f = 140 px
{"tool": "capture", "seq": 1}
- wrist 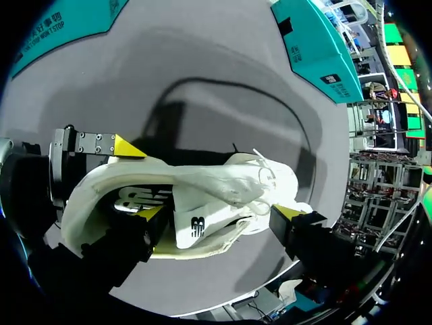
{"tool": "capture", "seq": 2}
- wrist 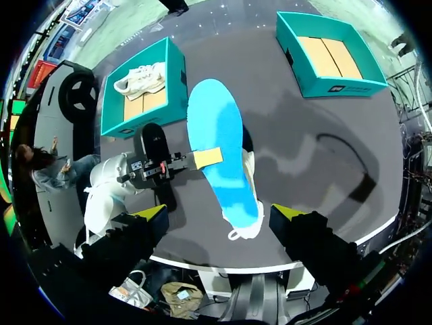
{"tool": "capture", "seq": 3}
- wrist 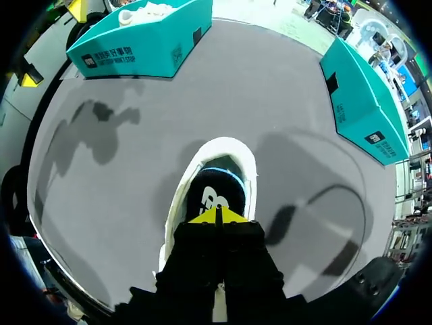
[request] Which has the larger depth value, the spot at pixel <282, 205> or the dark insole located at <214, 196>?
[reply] spot at pixel <282, 205>
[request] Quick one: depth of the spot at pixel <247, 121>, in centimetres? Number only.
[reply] 24.5
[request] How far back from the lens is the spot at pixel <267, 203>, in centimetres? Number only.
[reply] 21.1
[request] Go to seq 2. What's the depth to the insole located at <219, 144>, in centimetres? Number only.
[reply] 21.5
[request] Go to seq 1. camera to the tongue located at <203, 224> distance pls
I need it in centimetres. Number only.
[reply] 9.9
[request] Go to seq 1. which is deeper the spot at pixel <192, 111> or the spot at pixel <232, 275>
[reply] spot at pixel <232, 275>
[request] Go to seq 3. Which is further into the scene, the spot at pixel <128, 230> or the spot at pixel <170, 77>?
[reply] spot at pixel <170, 77>
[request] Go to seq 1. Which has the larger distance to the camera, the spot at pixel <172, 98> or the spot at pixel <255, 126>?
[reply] spot at pixel <255, 126>
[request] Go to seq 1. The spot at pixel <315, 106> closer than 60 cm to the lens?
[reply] Yes.
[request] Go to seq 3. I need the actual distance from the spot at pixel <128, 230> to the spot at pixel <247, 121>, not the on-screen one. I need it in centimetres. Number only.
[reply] 28.4
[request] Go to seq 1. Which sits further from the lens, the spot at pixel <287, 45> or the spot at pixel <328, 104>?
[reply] spot at pixel <328, 104>
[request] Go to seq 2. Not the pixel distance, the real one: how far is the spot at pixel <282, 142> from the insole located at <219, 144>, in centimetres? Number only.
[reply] 27.7
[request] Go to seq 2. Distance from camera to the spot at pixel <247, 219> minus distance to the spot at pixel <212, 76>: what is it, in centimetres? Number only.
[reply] -23.0
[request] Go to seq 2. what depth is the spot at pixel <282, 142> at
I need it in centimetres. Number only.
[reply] 40.9
